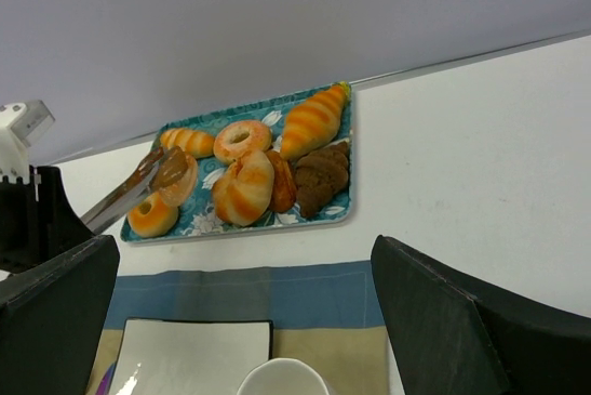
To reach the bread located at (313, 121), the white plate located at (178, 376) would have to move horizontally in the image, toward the right.
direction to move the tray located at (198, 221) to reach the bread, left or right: right
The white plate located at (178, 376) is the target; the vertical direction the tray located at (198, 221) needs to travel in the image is down.
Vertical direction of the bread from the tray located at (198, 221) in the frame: up
